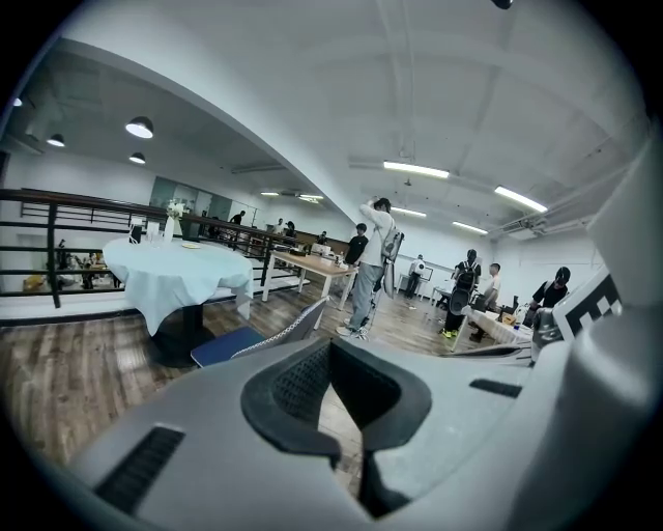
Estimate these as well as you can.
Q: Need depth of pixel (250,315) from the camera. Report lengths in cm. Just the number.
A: 168.0
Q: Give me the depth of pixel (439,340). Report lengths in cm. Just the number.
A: 224.3
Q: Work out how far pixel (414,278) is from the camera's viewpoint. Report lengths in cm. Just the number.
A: 495.0
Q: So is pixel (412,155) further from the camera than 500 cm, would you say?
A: No
